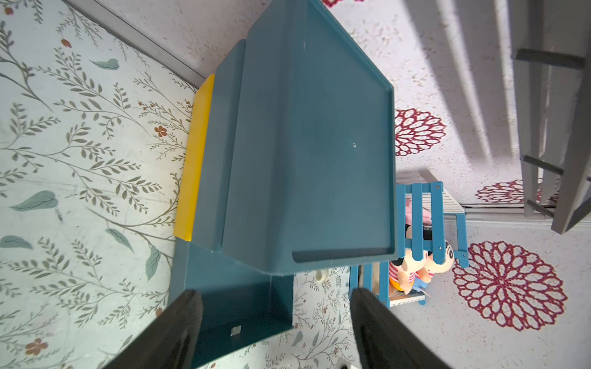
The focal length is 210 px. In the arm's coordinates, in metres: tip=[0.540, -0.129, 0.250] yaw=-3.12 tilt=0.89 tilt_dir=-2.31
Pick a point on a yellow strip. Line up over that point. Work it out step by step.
Yellow strip: at (183, 224)
Where the gripper would land: (163, 242)
Gap right in the image ≈ 0.010 m
Gap up in the image ≈ 0.023 m
Image right, in the arm's axes = (cos(yaw), sin(yaw)) = (cos(-3.12), sin(-3.12)) = (-1.000, -0.022)
Image up, in the arm's axes = (-sin(yaw), cos(yaw)) = (0.022, -1.000)
Move = gap right × image right + gap up × image up = 0.010 × (-1.000, -0.022) + 0.023 × (0.022, -1.000) = (-0.009, -0.023) m
New position = tip + move = (0.540, -0.129) + (-0.009, -0.023) = (0.531, -0.152) m
Distance to move = √((-0.009)² + (-0.023)²) = 0.025 m
Lined up to begin with (within 0.02 m)? 0.025 ≥ 0.02, so no
